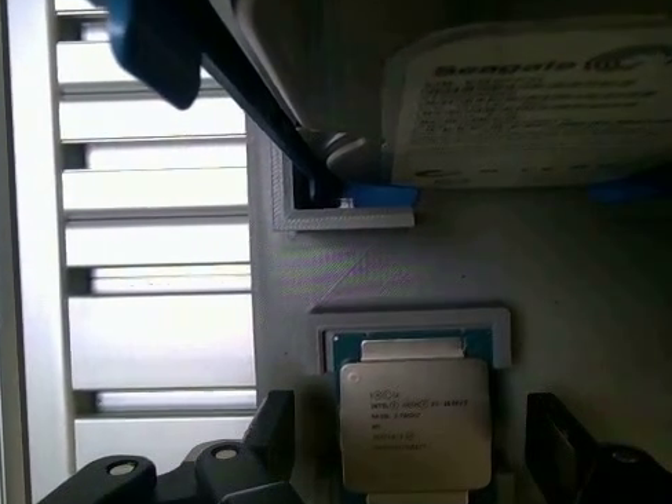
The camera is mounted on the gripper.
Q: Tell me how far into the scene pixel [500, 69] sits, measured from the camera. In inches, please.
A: Its depth is about 1.9 inches.
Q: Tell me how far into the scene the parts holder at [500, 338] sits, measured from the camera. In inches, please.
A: Its depth is about 5.8 inches.
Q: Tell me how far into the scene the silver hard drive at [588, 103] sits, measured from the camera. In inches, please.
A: Its depth is about 2.4 inches.
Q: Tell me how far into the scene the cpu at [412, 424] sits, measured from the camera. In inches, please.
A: Its depth is about 5.8 inches.
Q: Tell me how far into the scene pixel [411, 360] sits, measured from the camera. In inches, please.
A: Its depth is about 5.8 inches.
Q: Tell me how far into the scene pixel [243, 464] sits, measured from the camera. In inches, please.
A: Its depth is about 3.8 inches.
